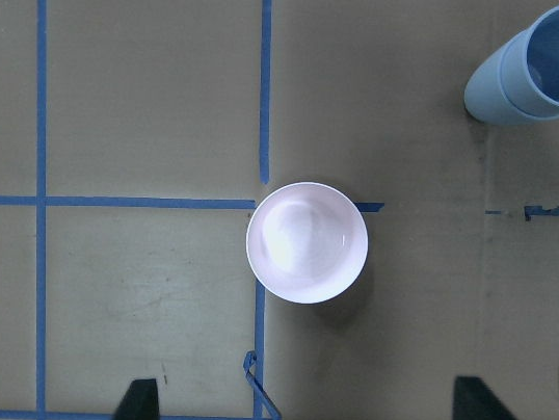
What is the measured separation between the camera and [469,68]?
507mm

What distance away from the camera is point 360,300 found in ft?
1.709

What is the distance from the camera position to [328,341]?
52.4 centimetres

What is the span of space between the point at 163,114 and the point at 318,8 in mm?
198

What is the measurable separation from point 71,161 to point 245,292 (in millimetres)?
235

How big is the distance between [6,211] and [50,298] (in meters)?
0.106

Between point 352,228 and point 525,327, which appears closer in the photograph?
point 352,228

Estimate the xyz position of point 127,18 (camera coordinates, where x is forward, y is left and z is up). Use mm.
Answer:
(506, 161, 203)

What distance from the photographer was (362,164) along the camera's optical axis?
1.684 ft

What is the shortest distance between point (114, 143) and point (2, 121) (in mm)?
124

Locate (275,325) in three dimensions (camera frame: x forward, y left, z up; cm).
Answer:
(52.3, 0.4, -12.6)

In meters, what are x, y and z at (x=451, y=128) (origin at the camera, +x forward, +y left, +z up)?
(0.511, -0.182, 0.086)

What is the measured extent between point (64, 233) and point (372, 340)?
35.3 centimetres

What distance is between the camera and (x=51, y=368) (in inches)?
20.74

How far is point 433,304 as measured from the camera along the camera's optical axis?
521 millimetres

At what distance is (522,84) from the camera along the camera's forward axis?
37.5 centimetres

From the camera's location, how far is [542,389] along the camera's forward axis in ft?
1.722

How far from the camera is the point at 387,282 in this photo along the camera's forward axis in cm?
52.0

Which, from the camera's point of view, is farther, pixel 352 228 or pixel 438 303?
pixel 438 303

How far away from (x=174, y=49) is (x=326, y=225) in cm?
24.7
